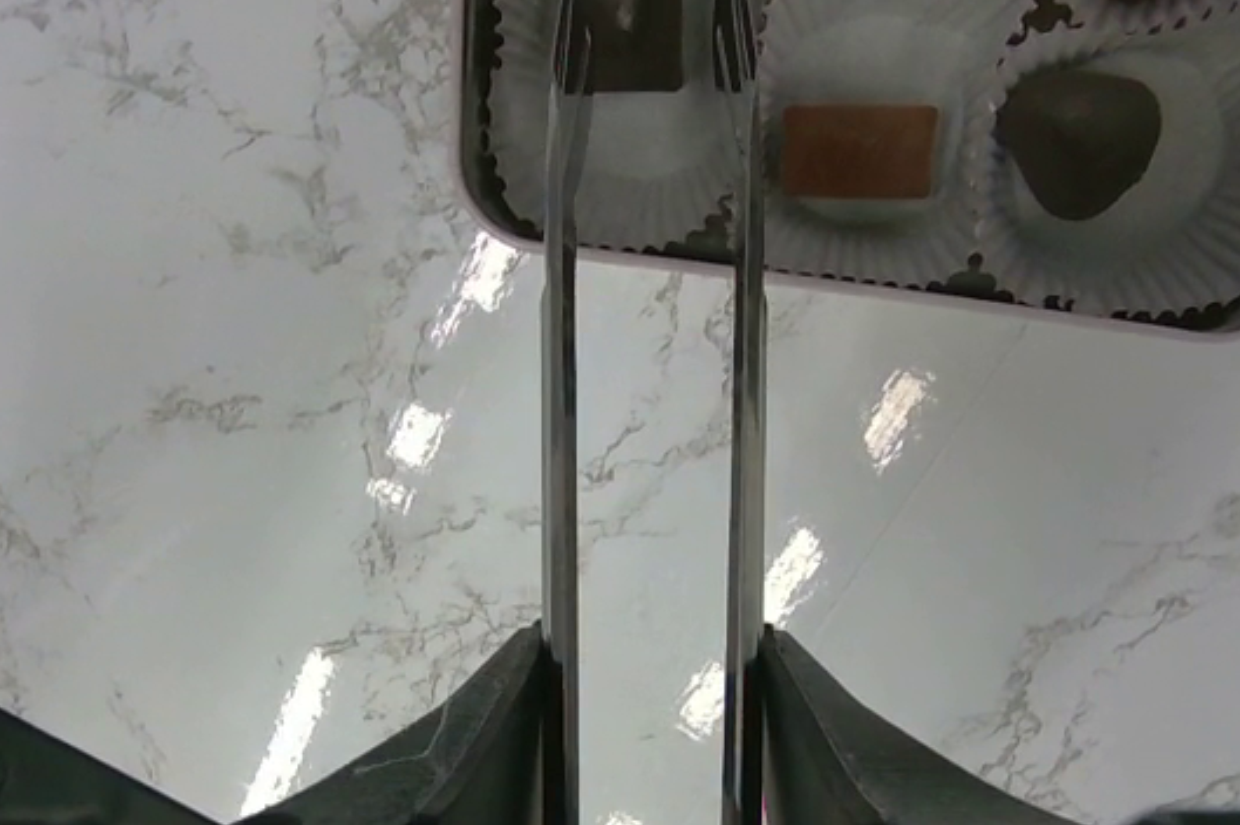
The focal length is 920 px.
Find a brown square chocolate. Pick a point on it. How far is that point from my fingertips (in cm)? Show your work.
Where the fingertips would meet: pixel (651, 651), depth: about 14.9 cm
Brown square chocolate: pixel (634, 15), depth: about 21.1 cm
Forward = object depth - fingertip depth = 21.1 - 14.9 = 6.2 cm
Right of the fingertips: about -0.5 cm
Down from the fingertips: about -13.8 cm
Straight-line distance = sqrt(forward^2 + right^2 + down^2) = sqrt(6.2^2 + (-0.5)^2 + (-13.8)^2) = 15.1 cm
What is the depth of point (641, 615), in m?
0.290
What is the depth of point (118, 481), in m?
0.299
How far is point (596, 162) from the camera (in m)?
0.234
